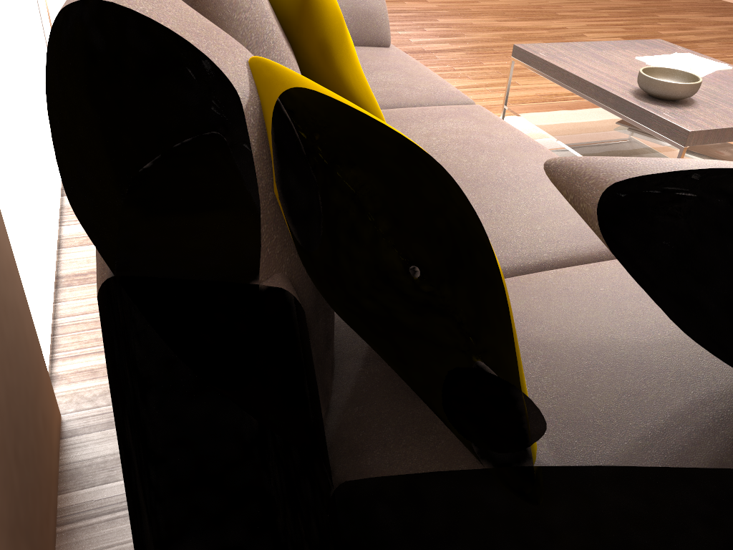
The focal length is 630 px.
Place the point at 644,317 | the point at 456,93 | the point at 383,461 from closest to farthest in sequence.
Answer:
the point at 383,461
the point at 644,317
the point at 456,93

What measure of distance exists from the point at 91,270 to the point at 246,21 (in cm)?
121

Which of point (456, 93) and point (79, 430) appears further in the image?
point (456, 93)

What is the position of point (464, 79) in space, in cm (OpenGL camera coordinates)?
(67, 134, -435)

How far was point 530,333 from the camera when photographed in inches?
43.6

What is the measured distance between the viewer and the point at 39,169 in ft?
7.21

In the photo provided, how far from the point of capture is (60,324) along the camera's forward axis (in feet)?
6.39

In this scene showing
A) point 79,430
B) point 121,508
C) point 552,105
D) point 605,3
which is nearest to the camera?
point 121,508

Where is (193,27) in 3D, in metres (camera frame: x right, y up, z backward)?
(-0.26, 0.37, -0.96)

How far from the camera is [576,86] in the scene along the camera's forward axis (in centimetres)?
257

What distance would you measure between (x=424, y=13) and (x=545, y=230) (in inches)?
206

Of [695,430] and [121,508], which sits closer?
[695,430]

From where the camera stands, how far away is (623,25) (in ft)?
20.3

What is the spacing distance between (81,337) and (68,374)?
0.16 meters

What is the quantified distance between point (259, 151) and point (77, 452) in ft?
3.46

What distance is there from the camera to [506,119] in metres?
3.71

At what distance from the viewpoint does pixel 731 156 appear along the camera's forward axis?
2.66 meters

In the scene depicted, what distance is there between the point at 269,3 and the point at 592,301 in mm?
1032

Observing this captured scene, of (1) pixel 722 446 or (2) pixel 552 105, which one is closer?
(1) pixel 722 446

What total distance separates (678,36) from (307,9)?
552 cm

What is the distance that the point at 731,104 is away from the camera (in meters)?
2.34

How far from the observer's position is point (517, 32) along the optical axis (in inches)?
223

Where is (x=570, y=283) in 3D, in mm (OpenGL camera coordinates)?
(409, -16, -1271)
